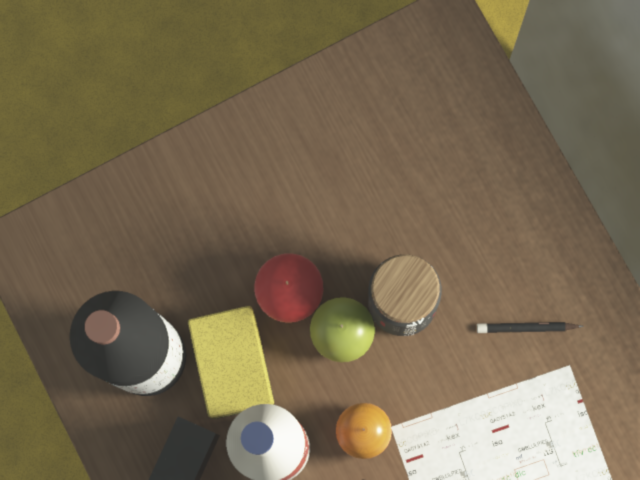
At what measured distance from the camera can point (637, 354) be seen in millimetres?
1728

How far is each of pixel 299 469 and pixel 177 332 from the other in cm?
20.8

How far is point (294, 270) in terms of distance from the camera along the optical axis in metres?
1.69

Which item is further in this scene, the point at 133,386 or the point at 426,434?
the point at 426,434

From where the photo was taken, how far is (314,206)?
5.793 feet

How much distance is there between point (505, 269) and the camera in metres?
1.75

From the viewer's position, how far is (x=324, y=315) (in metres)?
1.69

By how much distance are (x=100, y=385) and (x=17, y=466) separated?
664 millimetres

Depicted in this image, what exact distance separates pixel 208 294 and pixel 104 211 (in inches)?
6.04

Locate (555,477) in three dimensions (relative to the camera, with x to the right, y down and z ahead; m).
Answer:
(0.259, 0.261, 1.708)

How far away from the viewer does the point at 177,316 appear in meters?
1.75

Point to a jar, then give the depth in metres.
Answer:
(404,294), 1.622 metres

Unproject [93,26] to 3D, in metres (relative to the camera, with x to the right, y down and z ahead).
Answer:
(-0.357, -0.337, 2.453)

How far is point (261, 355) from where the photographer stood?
1.70 metres

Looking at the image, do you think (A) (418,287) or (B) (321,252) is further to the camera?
(B) (321,252)

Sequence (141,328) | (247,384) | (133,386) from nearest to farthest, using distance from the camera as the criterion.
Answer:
(141,328) < (133,386) < (247,384)

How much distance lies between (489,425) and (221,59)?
3.064 feet

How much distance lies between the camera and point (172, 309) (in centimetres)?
175.1
